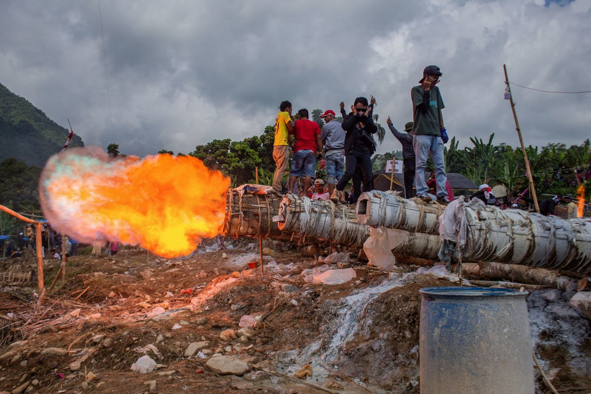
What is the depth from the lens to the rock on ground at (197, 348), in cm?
440.8
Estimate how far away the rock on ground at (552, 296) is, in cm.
404.7
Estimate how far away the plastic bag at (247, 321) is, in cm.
531.2
